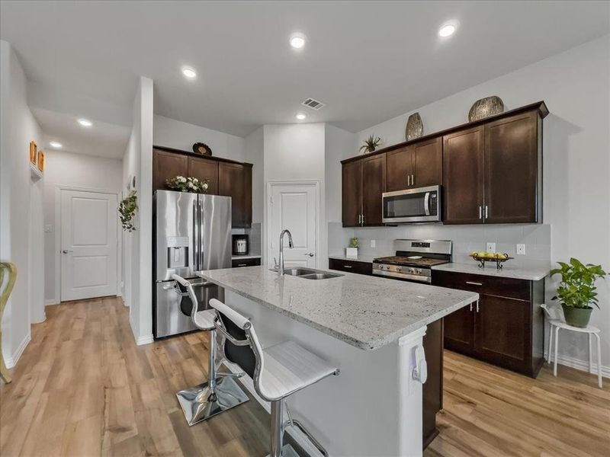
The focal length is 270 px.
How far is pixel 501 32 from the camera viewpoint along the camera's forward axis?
2301mm

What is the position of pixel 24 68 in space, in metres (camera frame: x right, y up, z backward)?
(-2.92, 1.66, -2.83)

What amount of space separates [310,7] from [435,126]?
2243 millimetres

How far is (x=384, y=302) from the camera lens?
4.41 ft

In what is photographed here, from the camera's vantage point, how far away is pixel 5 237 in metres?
2.43

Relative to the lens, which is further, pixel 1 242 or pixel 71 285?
pixel 71 285

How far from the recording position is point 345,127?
440cm

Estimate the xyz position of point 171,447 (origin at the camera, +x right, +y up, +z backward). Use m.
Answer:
(-0.77, -1.26, -1.57)

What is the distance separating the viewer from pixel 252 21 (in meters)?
2.20

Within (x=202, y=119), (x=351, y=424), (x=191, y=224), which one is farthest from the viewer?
(x=202, y=119)

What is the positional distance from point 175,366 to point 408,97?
3967 mm

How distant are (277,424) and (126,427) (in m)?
1.16

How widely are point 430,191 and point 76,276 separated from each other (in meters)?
5.92

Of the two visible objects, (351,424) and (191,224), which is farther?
(191,224)

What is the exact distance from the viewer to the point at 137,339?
304 centimetres

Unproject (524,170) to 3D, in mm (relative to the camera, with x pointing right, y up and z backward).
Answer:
(2031, 532, -2510)

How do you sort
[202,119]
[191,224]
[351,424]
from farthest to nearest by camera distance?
[202,119], [191,224], [351,424]

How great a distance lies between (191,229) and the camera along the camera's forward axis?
11.1 feet

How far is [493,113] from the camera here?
2891 millimetres

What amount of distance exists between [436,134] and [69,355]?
15.0 ft

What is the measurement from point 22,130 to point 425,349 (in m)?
4.25

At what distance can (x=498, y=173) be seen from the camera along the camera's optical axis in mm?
2676

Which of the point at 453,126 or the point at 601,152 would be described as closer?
the point at 601,152
